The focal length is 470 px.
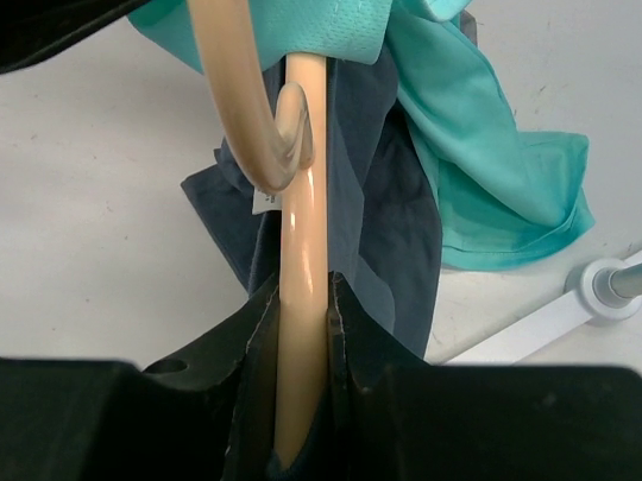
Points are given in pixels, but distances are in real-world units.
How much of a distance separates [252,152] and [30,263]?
437 mm

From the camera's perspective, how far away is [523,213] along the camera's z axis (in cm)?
39.9

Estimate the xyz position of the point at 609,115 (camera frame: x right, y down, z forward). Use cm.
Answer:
(30.2, -13.1, 47.5)

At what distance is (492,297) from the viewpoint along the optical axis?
0.430 meters

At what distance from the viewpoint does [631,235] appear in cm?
44.5

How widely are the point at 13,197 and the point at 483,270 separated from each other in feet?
1.494

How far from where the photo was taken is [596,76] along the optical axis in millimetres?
485

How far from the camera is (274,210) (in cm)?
14.7

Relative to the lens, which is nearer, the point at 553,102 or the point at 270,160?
the point at 270,160

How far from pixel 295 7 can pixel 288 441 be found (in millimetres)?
113

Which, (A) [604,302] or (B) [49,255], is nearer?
(A) [604,302]

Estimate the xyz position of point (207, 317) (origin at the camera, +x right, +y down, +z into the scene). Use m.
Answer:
(-0.103, 0.070, 0.428)

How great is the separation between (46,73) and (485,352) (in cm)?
51.0

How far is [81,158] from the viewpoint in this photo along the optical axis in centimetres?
45.8

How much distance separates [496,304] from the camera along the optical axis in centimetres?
42.8

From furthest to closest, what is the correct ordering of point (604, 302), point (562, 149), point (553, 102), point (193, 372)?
point (553, 102) > point (562, 149) > point (604, 302) > point (193, 372)

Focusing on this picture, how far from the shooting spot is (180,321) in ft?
1.400

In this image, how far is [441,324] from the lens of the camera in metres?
0.424

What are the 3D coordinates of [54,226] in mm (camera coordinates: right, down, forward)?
(-254, -14, 444)

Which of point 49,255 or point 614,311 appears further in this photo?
point 49,255

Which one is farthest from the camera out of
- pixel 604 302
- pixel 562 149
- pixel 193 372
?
pixel 562 149

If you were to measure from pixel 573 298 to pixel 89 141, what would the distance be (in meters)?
0.482

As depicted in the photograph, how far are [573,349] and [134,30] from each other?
0.542 m
